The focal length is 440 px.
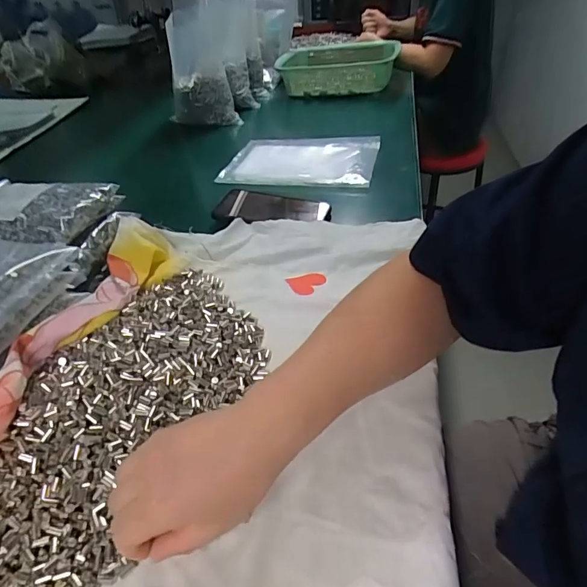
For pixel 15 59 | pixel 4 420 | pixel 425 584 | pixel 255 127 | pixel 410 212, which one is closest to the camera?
pixel 425 584

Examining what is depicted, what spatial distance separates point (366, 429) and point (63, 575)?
240 mm

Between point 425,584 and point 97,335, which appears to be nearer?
point 425,584

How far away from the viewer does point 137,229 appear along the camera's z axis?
556 millimetres

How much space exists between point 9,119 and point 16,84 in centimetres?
30.9

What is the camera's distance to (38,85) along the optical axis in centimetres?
130.9

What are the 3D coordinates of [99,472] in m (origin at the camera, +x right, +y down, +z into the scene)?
(-0.145, 0.134, 0.331)

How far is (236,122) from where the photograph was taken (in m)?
1.009

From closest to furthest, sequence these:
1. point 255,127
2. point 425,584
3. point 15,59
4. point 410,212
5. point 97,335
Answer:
point 425,584 < point 97,335 < point 410,212 < point 255,127 < point 15,59

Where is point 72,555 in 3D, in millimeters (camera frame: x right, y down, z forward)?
(-148, 176, 297)

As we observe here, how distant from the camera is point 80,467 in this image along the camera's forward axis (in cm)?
33.1

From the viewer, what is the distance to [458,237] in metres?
0.310

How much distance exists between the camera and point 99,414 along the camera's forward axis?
36.1 centimetres

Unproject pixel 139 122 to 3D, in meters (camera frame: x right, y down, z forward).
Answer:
(-0.367, -0.408, 1.055)

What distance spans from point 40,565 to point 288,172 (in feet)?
2.029

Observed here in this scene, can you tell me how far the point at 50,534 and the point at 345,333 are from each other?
0.807ft

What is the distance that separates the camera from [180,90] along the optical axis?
3.120ft

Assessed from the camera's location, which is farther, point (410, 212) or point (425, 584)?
point (410, 212)

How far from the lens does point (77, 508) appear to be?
31.4cm

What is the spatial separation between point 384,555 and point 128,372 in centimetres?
25.3

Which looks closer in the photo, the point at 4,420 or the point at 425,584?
the point at 425,584

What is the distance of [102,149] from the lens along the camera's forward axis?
1051 millimetres

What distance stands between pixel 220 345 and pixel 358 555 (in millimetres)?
218
